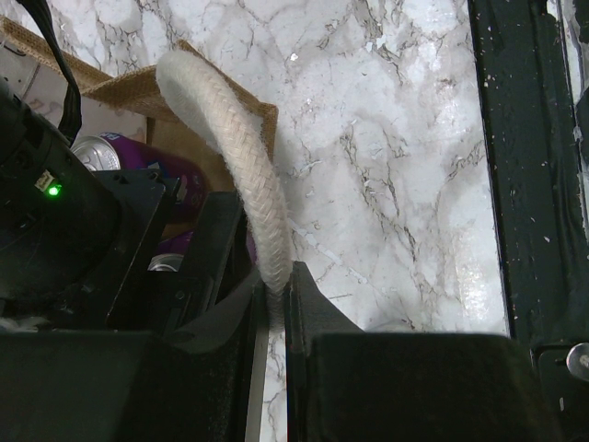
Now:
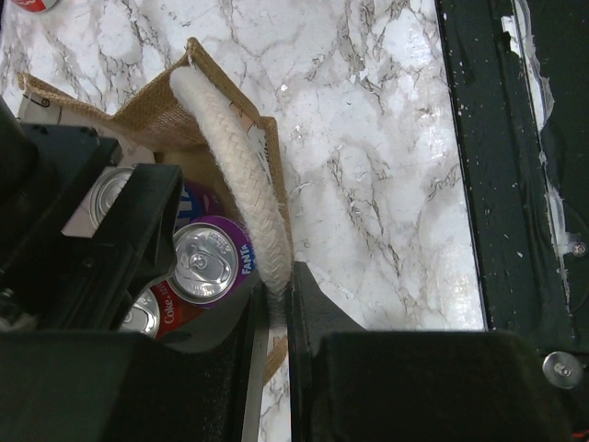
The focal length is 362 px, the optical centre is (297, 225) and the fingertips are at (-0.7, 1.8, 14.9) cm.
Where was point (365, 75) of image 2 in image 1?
[383, 43]
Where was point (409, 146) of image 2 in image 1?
[429, 121]
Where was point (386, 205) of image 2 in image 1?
[403, 185]
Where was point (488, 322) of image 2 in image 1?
[509, 311]
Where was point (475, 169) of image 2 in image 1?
[501, 147]
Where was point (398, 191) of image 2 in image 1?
[415, 170]
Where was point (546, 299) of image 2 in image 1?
[573, 287]
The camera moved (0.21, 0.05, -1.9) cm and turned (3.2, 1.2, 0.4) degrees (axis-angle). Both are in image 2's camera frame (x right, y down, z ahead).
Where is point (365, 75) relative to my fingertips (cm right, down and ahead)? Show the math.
Match in image 1: (383, 43)
Lens distortion: small
Without the rotation = (383, 43) rotated by (-3.2, -1.2, -0.4) degrees = (372, 68)
Disparity in x = 372 - 365 = 7 px, too small to triangulate
Depth by eye ~ 34.1 cm
Right of the camera = (x - centre x) * depth / focal length = (365 - 297) * 34.1 / 362 = 6.4 cm
Down from the camera = (y - centre y) * depth / focal length = (75 - 225) * 34.1 / 362 = -14.1 cm
From the fingertips = (right, down, depth) - fingertips = (6.4, -14.1, 34.1) - (-0.7, 1.8, 14.9) = (7.1, -15.9, 19.2) cm
Would closing now pinch that exact spot? no
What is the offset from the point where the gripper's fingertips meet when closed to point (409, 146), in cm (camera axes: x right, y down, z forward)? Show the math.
Match in image 1: (429, 121)
Lens distortion: small
Without the rotation = (429, 121) rotated by (-3.2, -1.2, -0.4) degrees = (418, 142)
Disparity in x = 418 - 409 = 9 px, too small to triangulate
Depth by eye ~ 33.0 cm
Right of the camera = (x - centre x) * depth / focal length = (409 - 297) * 33.0 / 362 = 10.2 cm
Down from the camera = (y - centre y) * depth / focal length = (146 - 225) * 33.0 / 362 = -7.2 cm
From the fingertips = (right, down, depth) - fingertips = (10.2, -7.2, 33.0) - (-0.7, 1.8, 14.9) = (10.9, -9.0, 18.1) cm
Would closing now pinch that exact spot? no
